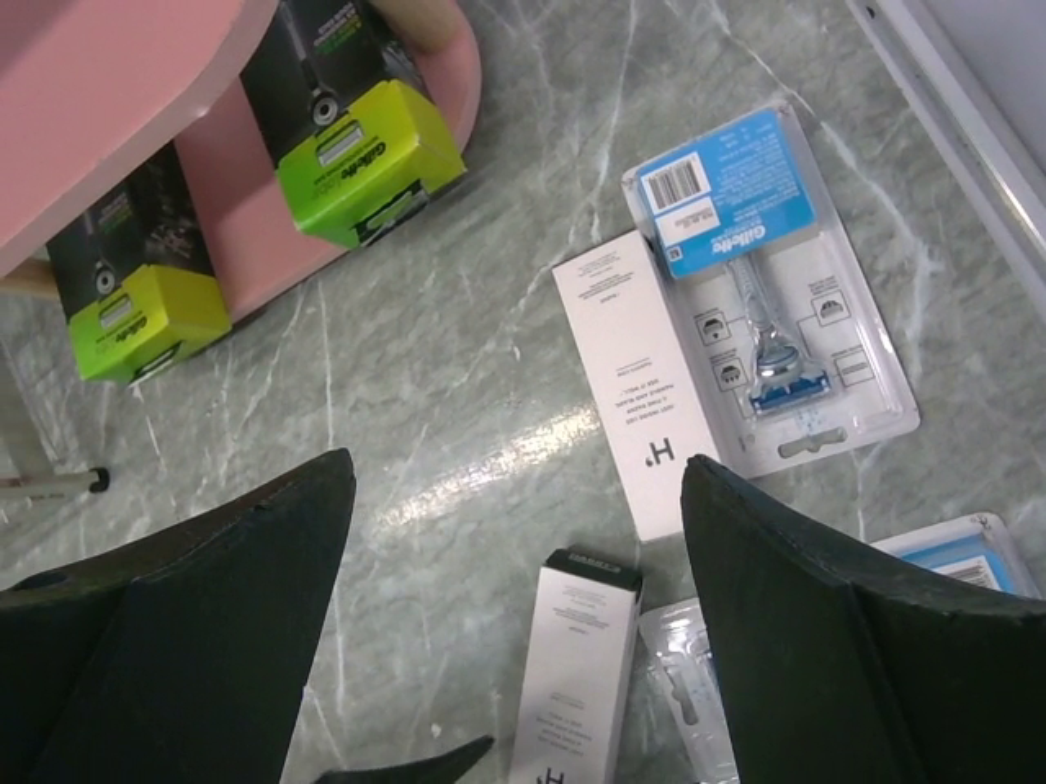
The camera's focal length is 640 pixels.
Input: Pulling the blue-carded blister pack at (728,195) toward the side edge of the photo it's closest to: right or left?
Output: right
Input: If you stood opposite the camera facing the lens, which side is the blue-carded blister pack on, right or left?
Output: left
